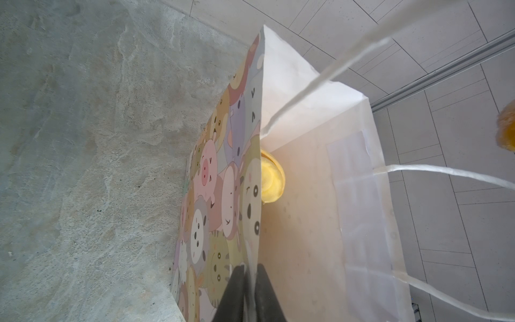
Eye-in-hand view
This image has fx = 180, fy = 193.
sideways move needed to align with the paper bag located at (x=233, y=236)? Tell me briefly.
9 millimeters left, approximately.
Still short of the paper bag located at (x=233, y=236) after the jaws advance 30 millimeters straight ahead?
no
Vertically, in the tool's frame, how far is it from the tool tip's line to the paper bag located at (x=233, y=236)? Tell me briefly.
6 millimeters up in the wrist view.
